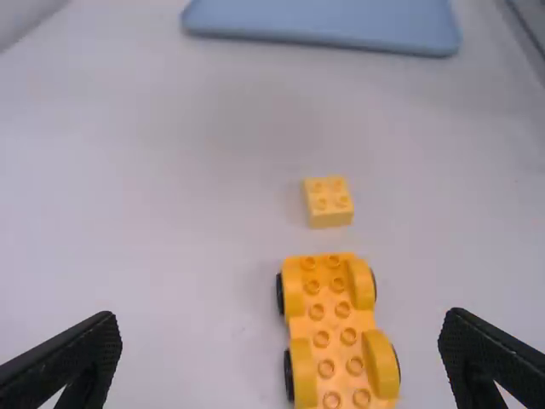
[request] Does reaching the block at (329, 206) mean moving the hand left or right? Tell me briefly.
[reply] Easy: right.
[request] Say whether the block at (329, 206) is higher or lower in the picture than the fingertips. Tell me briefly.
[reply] The block at (329, 206) is higher in the picture.
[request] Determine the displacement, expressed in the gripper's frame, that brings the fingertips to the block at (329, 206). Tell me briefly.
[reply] You'd move 3.7 cm right, 3.7 cm down and 15.5 cm forward.
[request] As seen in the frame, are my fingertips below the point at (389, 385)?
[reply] No.
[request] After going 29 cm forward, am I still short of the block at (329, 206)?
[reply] no
